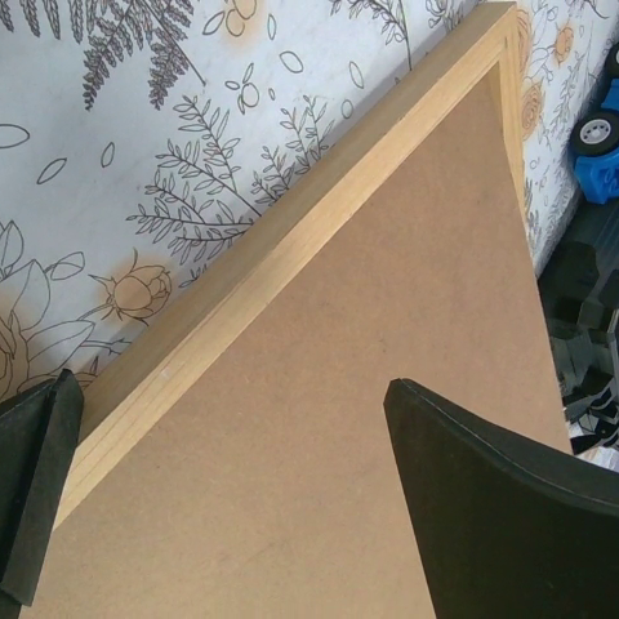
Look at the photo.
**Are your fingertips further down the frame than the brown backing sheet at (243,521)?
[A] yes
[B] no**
[B]

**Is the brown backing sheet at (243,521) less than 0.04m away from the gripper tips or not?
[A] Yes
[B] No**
[B]

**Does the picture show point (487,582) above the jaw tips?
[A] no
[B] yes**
[A]

